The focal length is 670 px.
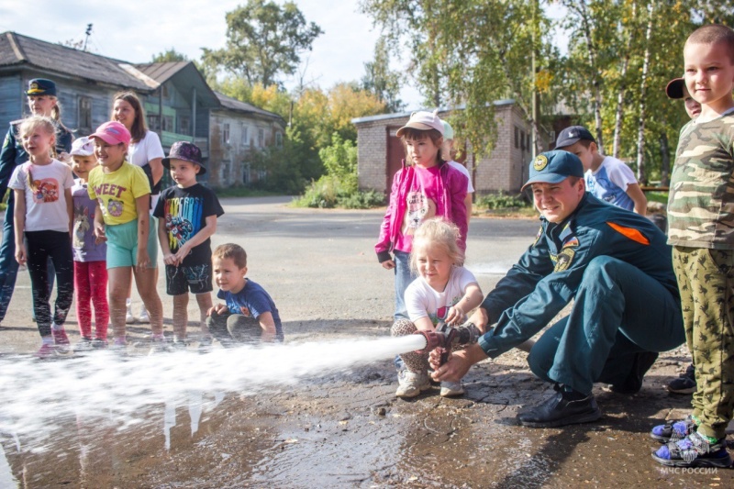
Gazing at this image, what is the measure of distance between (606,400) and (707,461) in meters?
0.93

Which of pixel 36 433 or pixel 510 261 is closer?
pixel 36 433

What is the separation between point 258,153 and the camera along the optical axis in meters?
50.2

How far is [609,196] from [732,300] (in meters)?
2.47

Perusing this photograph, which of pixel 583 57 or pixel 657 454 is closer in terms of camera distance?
pixel 657 454

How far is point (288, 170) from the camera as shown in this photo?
4934cm

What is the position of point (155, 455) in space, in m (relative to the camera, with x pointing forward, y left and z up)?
(3.10, 0.98, -0.98)

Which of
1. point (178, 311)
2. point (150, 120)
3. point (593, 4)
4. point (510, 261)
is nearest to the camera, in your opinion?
point (178, 311)

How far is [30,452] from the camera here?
3.15 meters

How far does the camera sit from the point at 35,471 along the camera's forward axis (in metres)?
2.93

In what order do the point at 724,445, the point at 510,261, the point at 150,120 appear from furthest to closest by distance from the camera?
the point at 150,120 → the point at 510,261 → the point at 724,445

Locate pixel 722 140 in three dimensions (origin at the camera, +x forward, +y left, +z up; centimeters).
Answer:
(281, -149, 44)

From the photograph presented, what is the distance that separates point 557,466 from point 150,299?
3.53 metres

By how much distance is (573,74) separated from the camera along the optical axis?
67.1 ft

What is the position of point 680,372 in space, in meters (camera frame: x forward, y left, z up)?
(4.24, -1.99, -0.81)

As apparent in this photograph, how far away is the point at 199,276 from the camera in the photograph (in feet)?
17.0

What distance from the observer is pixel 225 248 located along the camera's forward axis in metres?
4.72

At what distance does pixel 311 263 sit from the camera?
1070cm

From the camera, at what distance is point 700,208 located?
2877 mm

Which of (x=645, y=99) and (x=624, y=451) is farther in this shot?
(x=645, y=99)

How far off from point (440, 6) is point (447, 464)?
20899mm

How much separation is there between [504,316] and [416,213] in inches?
49.5

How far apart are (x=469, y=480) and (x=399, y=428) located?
71cm
